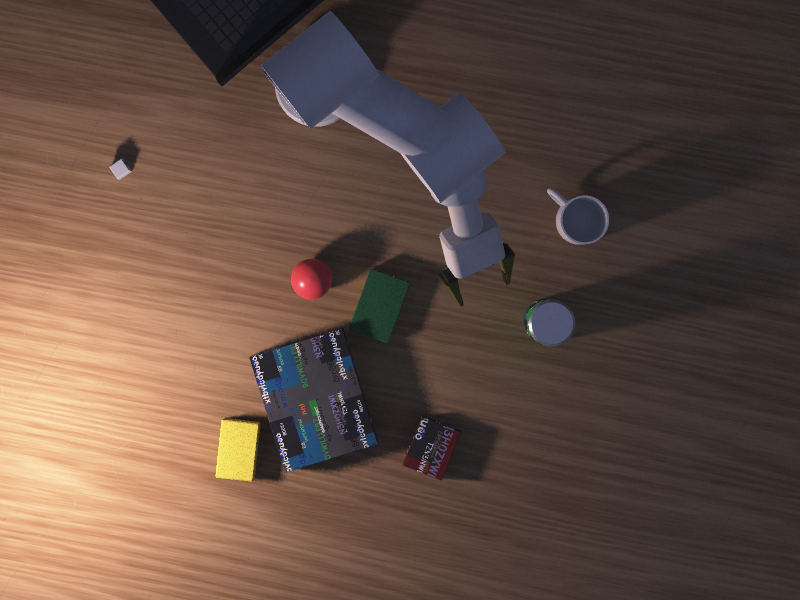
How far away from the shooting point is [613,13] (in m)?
2.662

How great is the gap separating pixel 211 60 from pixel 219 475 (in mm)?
677

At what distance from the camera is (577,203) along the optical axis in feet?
8.745

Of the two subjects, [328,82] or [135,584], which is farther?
[135,584]

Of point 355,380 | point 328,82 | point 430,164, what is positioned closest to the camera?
point 328,82

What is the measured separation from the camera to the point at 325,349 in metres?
2.623

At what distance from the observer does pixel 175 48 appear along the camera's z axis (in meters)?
2.662

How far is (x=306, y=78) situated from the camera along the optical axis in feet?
6.393

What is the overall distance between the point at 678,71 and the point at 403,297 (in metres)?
0.584

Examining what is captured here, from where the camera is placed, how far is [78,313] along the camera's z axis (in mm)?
2673

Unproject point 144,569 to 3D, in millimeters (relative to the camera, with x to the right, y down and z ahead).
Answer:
(-422, 446, 2684)

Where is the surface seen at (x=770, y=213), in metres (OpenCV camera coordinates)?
(0.609, -0.142, 2.670)

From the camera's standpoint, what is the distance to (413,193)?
2.669 meters

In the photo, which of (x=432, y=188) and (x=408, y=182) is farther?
(x=408, y=182)

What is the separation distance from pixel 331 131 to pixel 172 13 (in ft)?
1.056

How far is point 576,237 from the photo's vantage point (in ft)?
8.750

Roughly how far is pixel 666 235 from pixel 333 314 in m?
0.563

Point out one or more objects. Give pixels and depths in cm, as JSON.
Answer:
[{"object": "sponge", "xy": [379, 305], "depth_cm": 264.4}, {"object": "can", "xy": [549, 322], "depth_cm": 256.4}]
